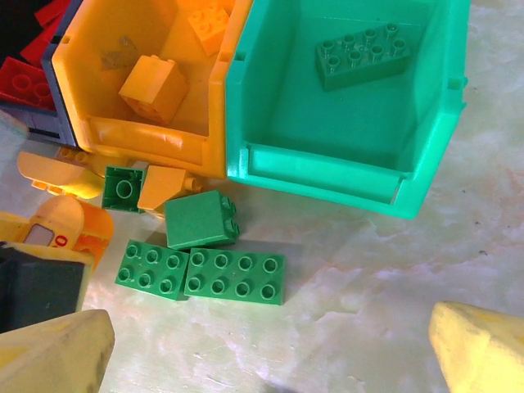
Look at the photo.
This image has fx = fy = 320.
Sliding the orange bin @ [173, 36] straight sideways out of the frame, which way is the shorter trip, right or left? Answer: left
To centre the orange bin @ [173, 36], which direction would be counterproductive to pan, right or left? Answer: right
